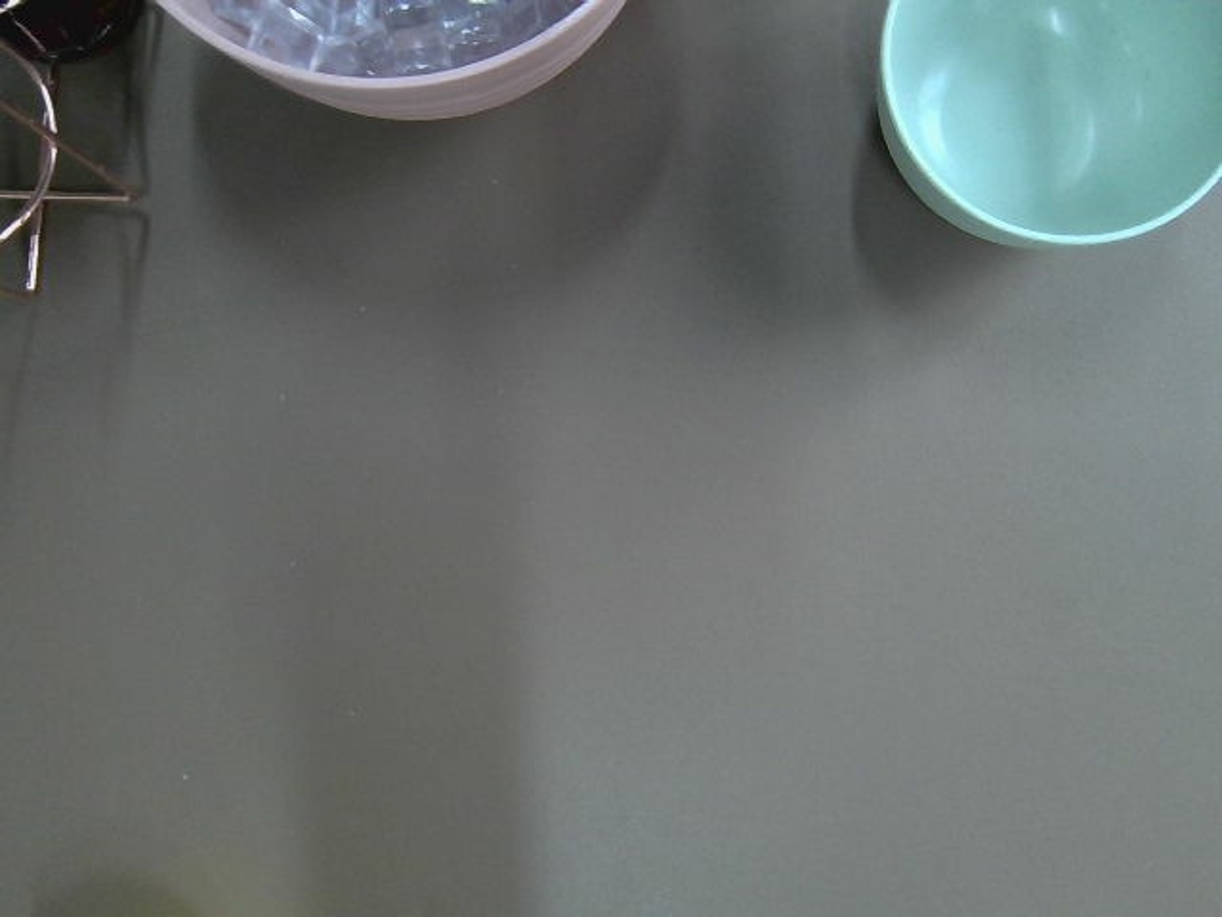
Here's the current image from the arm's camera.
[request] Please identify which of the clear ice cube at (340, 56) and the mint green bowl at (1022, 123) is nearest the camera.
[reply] clear ice cube
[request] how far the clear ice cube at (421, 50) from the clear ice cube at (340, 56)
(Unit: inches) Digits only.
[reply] 1
